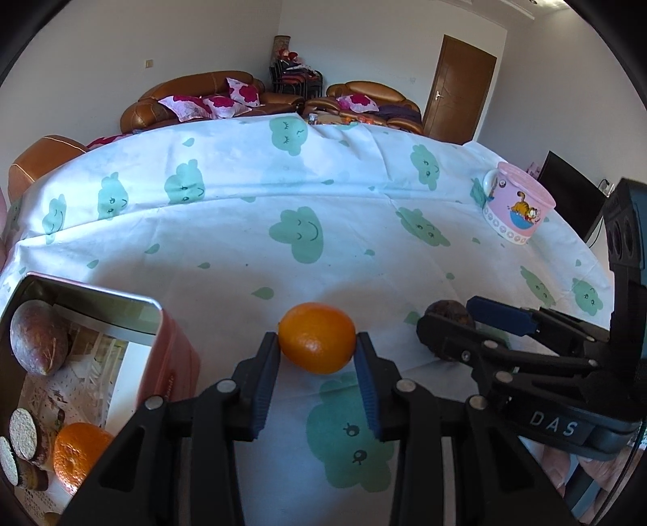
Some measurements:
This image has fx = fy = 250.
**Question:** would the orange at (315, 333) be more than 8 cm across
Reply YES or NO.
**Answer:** NO.

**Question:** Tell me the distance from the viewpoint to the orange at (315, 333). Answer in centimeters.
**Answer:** Approximately 11 cm.

